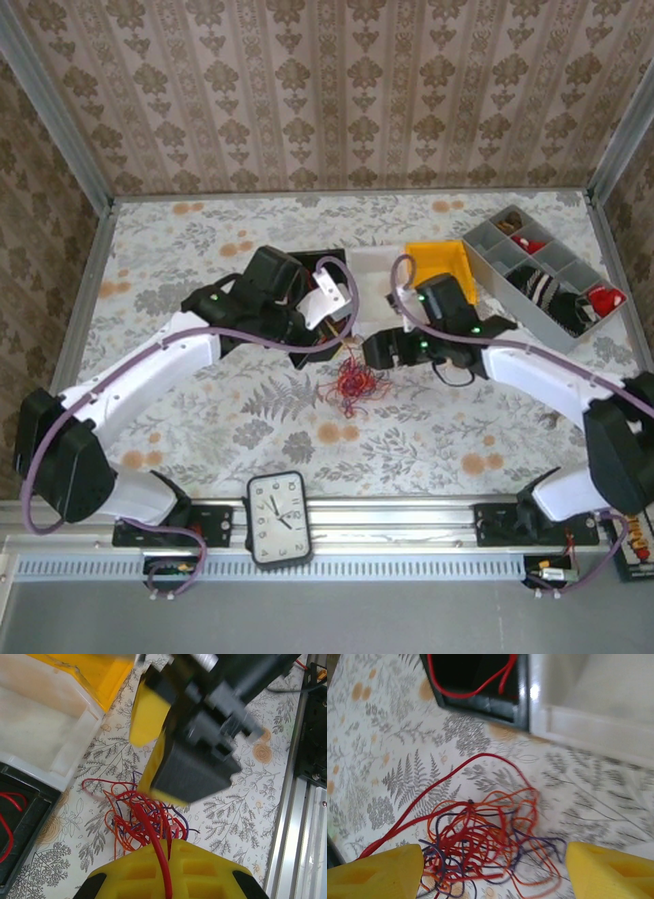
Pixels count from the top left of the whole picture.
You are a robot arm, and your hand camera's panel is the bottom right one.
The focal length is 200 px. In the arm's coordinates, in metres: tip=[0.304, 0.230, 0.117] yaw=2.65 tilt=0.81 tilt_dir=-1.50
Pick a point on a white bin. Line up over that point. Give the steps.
White bin: pixel (592, 730)
Where the gripper would land: (547, 835)
Gap right in the image ≈ 0.047 m
Gap up in the image ≈ 0.073 m
Image right, in the arm's axes = (cos(yaw), sin(yaw)) = (cos(2.65), sin(2.65)) = (-0.882, 0.472)
Image up, in the arm's axes = (-sin(yaw), cos(yaw)) = (-0.472, -0.882)
Move = gap right · image right + gap up · image up = 0.047 · (-0.882, 0.472) + 0.073 · (-0.472, -0.882) = (-0.076, -0.042) m
Goal = tip + move = (0.304, 0.230) + (-0.076, -0.042) = (0.228, 0.188) m
Length of the move = √((-0.076)² + (-0.042)²) = 0.087 m
Lined up to begin with (within 0.02 m)? 0.087 ≥ 0.02, so no
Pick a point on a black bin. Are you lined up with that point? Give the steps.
Black bin: pixel (480, 705)
Where the gripper would land: (547, 835)
Gap right in the image ≈ -0.043 m
Gap up in the image ≈ 0.121 m
Image right, in the arm's axes = (cos(yaw), sin(yaw)) = (cos(2.65), sin(2.65)) = (-0.882, 0.472)
Image up, in the arm's axes = (-sin(yaw), cos(yaw)) = (-0.472, -0.882)
Move = gap right · image right + gap up · image up = -0.043 · (-0.882, 0.472) + 0.121 · (-0.472, -0.882) = (-0.019, -0.127) m
Goal = tip + move = (0.304, 0.230) + (-0.019, -0.127) = (0.285, 0.103) m
Length of the move = √((-0.019)² + (-0.127)²) = 0.128 m
Lined up (within 0.02 m)? 0.128 ≥ 0.02, so no
